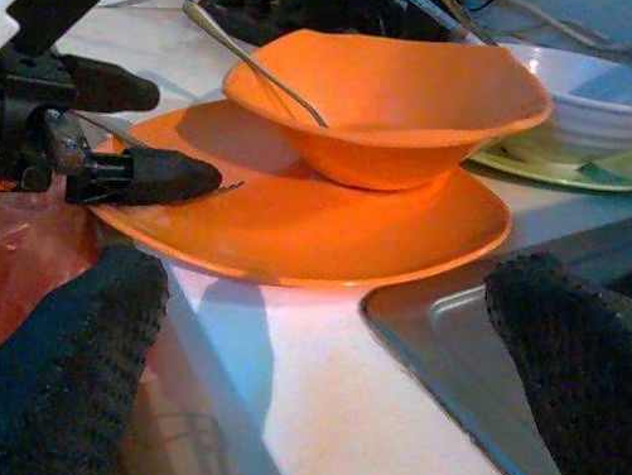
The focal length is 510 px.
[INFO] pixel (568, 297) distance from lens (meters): 0.079
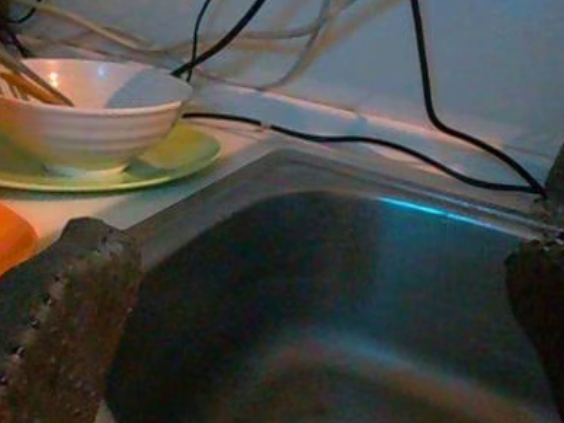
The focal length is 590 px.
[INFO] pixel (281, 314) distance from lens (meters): 0.511
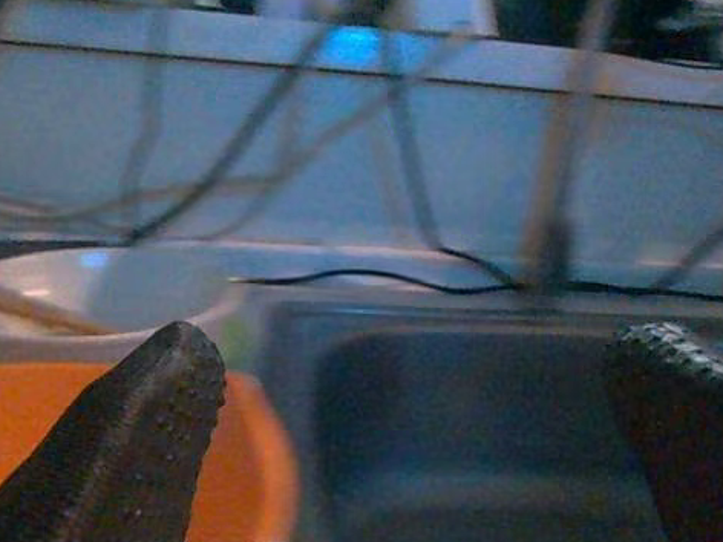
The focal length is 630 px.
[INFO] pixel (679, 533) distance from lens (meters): 0.080
